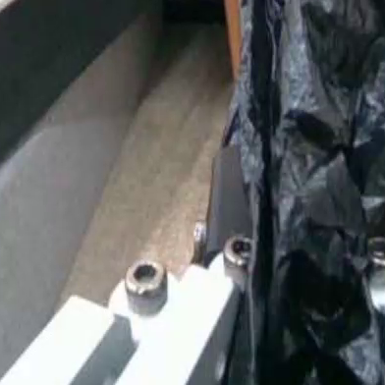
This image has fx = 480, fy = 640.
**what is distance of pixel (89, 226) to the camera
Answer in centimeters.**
70.9 cm

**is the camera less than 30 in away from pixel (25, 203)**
yes

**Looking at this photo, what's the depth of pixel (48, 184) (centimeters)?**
59.2 cm

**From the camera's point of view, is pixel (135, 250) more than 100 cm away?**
no

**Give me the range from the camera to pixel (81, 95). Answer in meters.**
0.672 m

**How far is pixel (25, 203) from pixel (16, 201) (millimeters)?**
19 mm

